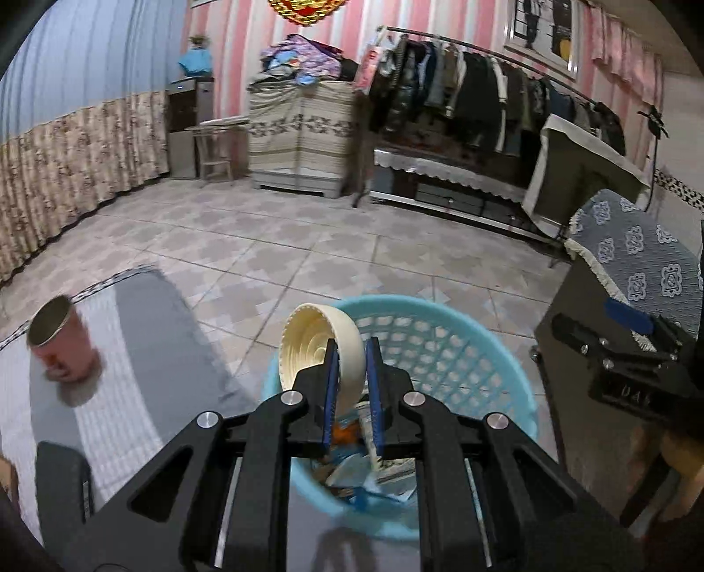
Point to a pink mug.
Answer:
(60, 341)

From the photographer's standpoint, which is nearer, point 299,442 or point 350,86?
point 299,442

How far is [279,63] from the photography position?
1411mm

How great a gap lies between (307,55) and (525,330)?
2143 mm

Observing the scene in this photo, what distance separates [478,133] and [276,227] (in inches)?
54.81

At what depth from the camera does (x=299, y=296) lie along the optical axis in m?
1.050

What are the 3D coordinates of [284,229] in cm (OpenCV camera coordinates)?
(-37.4, -28.2, 147.8)

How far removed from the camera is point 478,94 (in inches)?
49.95

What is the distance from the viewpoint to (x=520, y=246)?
1750mm

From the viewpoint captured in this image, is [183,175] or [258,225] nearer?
[258,225]

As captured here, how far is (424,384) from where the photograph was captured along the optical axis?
0.351 m

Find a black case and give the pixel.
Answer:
(64, 484)

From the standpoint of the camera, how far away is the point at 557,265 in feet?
5.313

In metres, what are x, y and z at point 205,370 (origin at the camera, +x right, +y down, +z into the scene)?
(-0.136, 0.084, 0.217)

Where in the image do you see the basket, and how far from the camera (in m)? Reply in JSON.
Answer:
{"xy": [493, 348], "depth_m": 0.266}

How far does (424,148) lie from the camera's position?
1.932m

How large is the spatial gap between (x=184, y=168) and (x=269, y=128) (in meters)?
1.147

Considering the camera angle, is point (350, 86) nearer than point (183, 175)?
Yes

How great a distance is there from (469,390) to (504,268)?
55.13 inches

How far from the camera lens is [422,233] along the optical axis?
5.416 feet

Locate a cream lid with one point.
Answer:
(320, 347)
